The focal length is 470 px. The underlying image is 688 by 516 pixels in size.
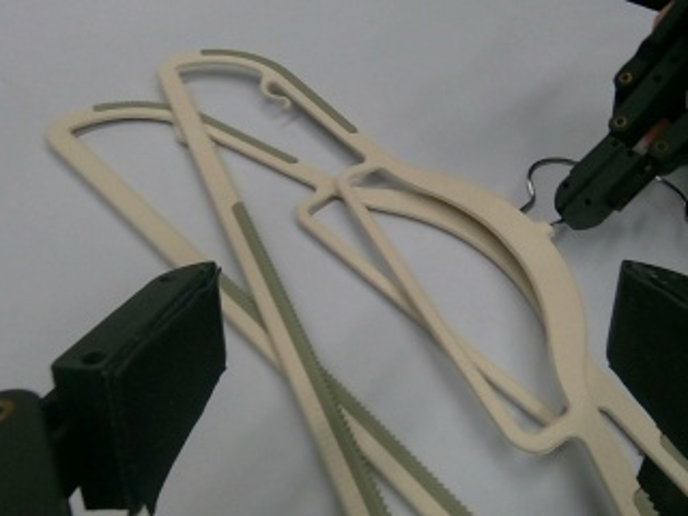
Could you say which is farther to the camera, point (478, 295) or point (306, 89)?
point (306, 89)

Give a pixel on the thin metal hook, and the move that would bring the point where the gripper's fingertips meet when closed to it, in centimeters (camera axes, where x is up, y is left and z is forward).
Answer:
(529, 183), offset (4.8, -8.6, 13.8)

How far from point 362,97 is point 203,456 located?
223 mm

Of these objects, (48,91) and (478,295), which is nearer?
(478,295)

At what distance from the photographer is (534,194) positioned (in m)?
0.25

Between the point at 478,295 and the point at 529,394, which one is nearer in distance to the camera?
the point at 529,394

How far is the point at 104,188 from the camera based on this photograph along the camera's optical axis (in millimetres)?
230

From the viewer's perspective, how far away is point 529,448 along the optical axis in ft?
0.53

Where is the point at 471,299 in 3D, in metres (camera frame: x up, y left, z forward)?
(-0.018, -0.056, 0.203)

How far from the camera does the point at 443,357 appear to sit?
0.609 ft

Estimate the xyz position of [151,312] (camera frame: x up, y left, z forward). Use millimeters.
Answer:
(-9, 31, 76)

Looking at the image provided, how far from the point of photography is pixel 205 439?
16.2 cm

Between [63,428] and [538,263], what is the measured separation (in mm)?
187

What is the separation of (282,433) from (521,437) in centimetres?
8.4

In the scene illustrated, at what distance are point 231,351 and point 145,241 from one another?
0.07m

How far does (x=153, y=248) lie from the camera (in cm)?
21.2

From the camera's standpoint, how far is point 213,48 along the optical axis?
320mm

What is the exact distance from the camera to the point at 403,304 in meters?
0.20
